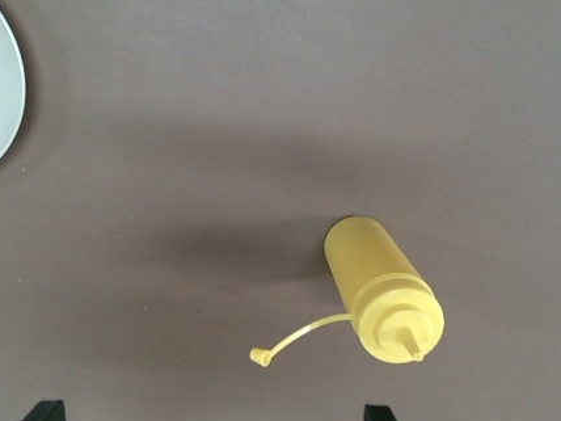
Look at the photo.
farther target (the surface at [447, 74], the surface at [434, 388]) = The surface at [434, 388].
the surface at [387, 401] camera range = 22.7 inches.
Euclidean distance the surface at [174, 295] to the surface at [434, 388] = 12.3 inches.
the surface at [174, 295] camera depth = 20.5 inches.
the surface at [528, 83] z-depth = 18.9 inches.
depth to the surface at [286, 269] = 20.4 inches.
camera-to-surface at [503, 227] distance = 20.6 inches.
